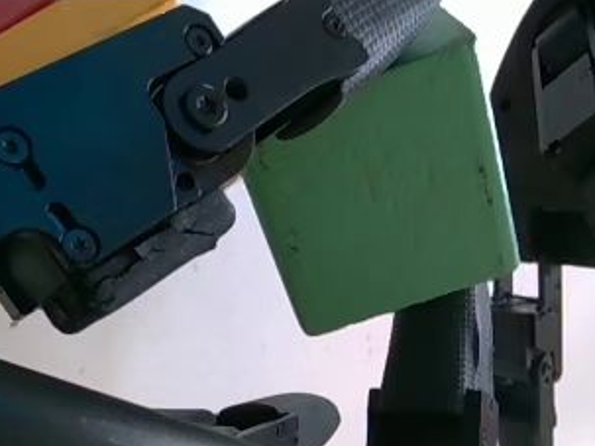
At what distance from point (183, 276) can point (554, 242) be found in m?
0.15

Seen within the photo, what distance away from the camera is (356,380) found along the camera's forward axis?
1.414 feet

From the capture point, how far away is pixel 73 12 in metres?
0.19

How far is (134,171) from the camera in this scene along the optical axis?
0.09 m

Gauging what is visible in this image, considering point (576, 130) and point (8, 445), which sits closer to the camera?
point (8, 445)

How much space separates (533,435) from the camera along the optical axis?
303 mm

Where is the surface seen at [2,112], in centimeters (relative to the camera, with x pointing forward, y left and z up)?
(8.0, 3.0, 1.1)

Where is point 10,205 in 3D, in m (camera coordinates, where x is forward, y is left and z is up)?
(0.079, 0.029, 0.002)

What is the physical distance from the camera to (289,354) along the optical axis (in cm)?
38.7

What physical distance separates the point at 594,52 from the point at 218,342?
0.20m

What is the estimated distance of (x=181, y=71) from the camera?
0.300 ft

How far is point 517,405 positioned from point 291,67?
0.24m

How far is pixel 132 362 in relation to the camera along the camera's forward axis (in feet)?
1.04

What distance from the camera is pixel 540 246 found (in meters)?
0.29

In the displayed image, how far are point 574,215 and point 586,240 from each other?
0.01 m
